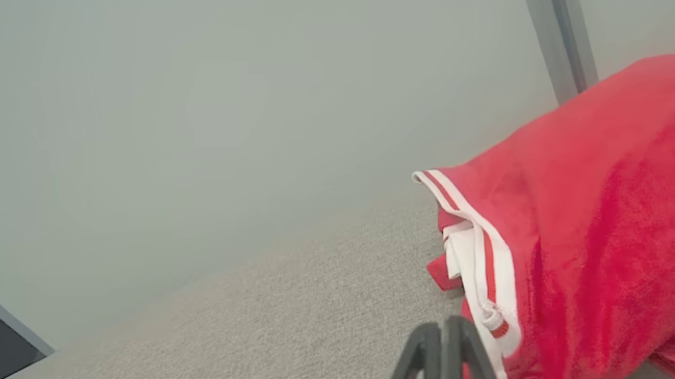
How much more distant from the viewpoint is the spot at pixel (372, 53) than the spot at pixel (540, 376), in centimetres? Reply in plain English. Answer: Close to 50.9 centimeters.
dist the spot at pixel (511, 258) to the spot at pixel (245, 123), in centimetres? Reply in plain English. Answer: It's about 56.7 centimeters.
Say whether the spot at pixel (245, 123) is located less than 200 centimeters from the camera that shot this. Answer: yes
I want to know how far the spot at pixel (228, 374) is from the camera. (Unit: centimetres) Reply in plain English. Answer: Close to 33.0 centimeters.
